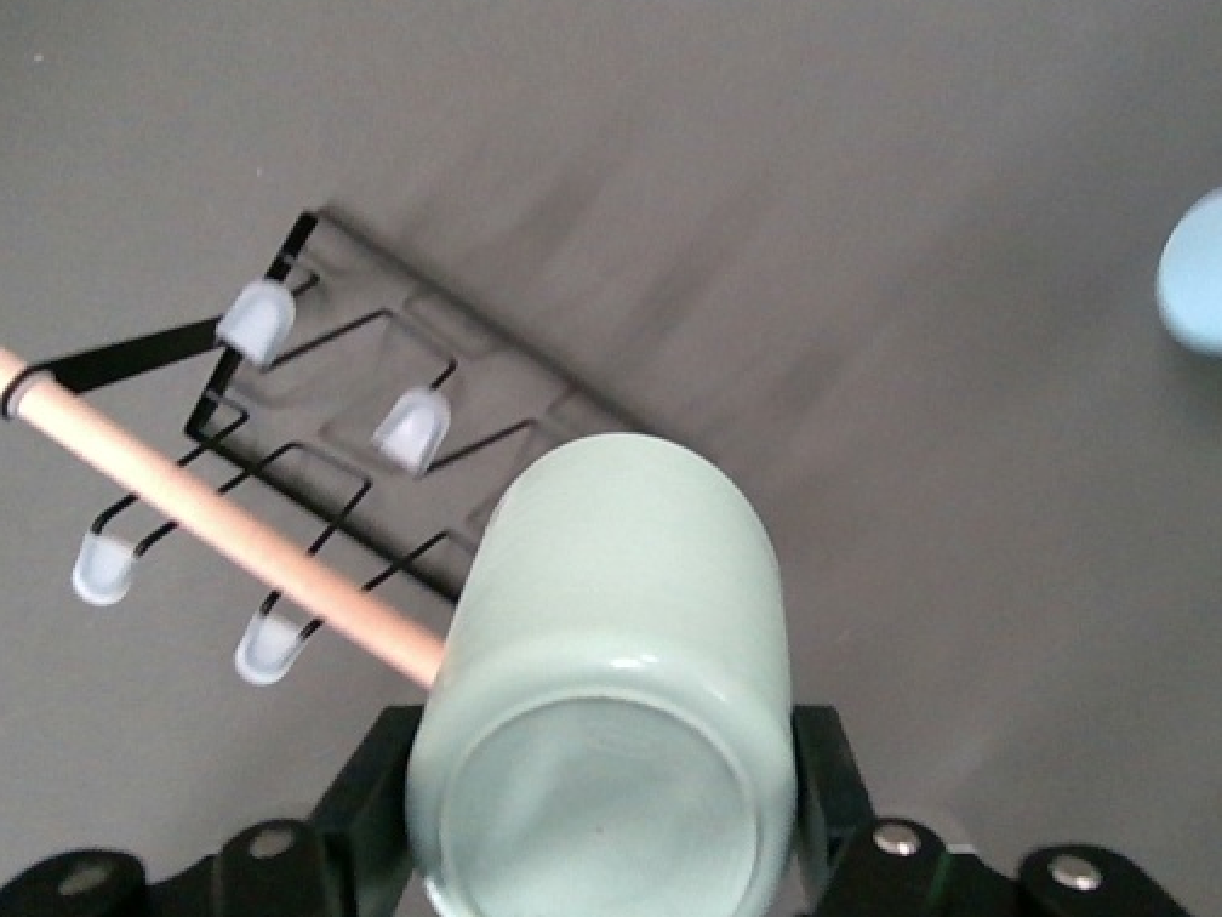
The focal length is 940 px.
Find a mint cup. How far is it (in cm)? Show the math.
Position in the image: (609, 675)
Opposite edges: (425, 714), (789, 714)
Apparent size = 789 − 425 = 364 px
Actual size ≈ 5.1 cm
Depth = focal length × actual size / apparent size = 940 × 5.1 / 364 = 13.2 cm
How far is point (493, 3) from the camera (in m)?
0.424
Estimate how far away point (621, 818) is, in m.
0.128
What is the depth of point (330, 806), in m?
0.124
